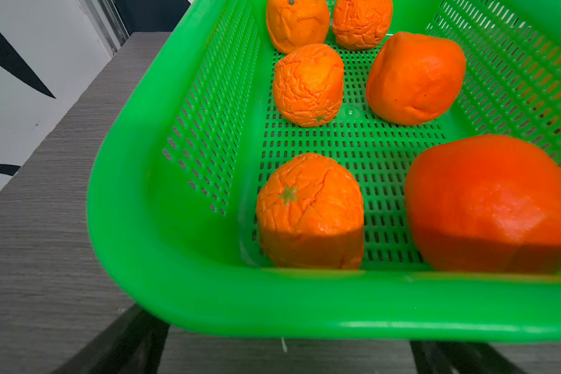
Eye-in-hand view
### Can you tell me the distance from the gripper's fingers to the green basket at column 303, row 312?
Approximately 40mm.

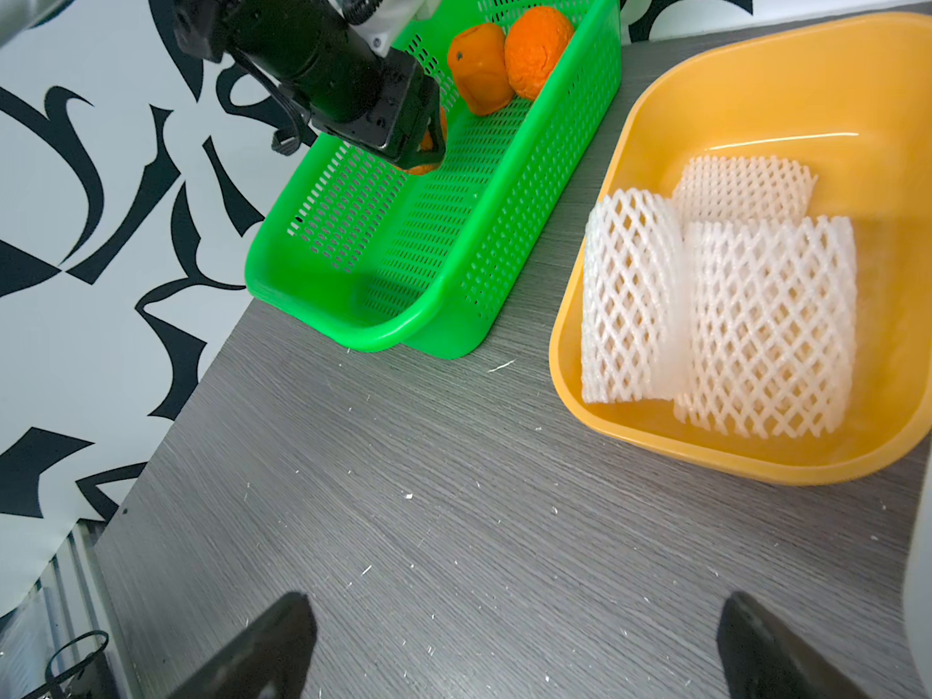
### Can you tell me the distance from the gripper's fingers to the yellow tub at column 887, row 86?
Approximately 321mm.

